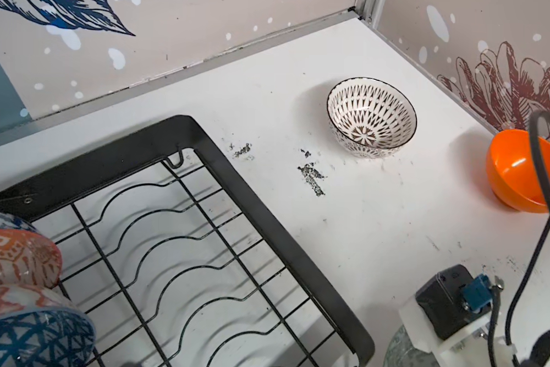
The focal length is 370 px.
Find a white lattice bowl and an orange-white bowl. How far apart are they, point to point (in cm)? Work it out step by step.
White lattice bowl: pixel (368, 108), depth ≈ 50.9 cm
Orange-white bowl: pixel (519, 165), depth ≈ 49.2 cm
Difference across the image ≈ 21.1 cm
Depth difference = 50.9 − 49.2 = 1.7 cm
Total distance = √(difference across the image² + depth difference²) = √(21.1² + 1.7²) = 21.2 cm
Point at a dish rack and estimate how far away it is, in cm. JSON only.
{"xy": [203, 294], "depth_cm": 33.6}
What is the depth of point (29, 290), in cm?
24.1
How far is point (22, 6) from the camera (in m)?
0.38
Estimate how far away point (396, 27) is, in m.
0.72
